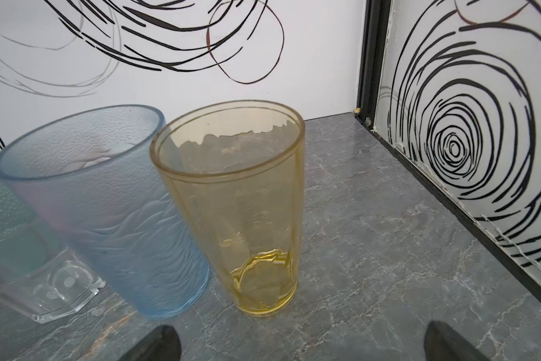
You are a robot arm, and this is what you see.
sideways and vertical correction to aim the gripper at the blue tumbler seen at (108, 181)? Answer in a sentence.
Answer:
The move is 93 mm to the left and 33 mm up.
How much does the wrist need to advance for the fingertips to be even with the blue tumbler seen at (108, 181)? Tell me briefly.
Answer:
Around 55 mm forward.
